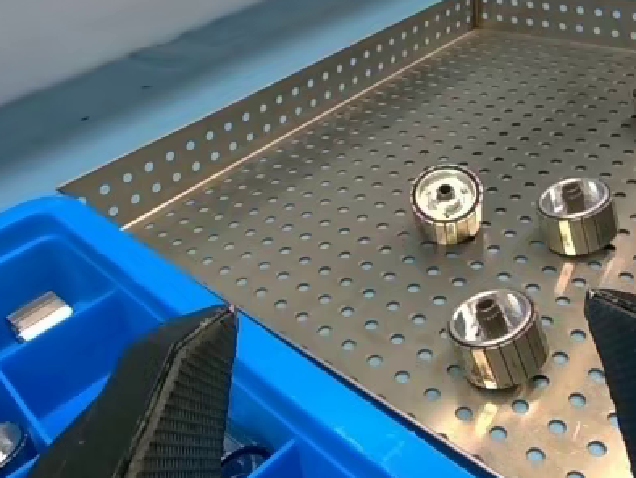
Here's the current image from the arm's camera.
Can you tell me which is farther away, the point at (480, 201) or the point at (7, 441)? point at (480, 201)
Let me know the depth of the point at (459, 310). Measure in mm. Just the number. 260
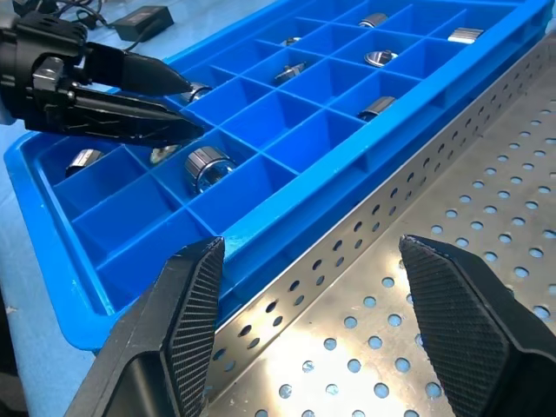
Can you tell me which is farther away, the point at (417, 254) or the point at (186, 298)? point at (417, 254)
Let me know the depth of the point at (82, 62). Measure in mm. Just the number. 217
